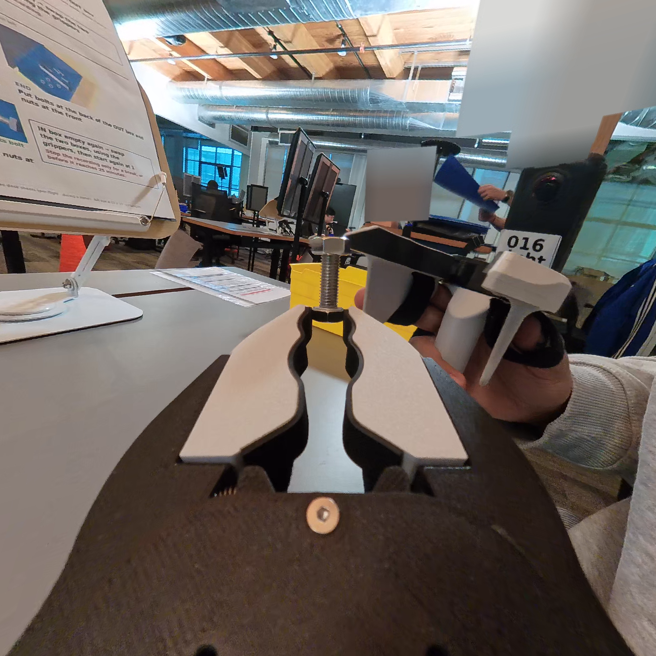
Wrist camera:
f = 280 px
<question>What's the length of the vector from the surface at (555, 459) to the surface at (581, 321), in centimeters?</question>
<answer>140 cm</answer>
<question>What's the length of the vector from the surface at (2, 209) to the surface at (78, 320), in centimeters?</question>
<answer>15 cm</answer>
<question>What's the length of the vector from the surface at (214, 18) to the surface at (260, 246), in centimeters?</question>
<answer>242 cm</answer>
